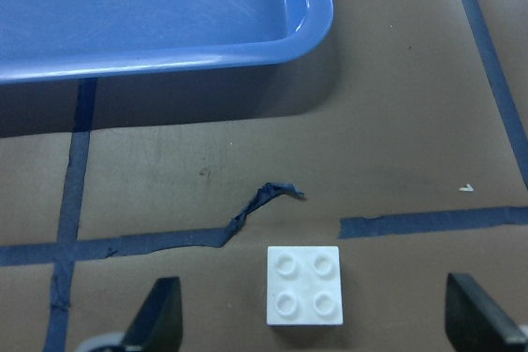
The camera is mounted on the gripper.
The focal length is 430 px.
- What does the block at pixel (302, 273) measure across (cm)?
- 3.1 cm.
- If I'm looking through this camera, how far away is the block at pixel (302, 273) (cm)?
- 18.4 cm.
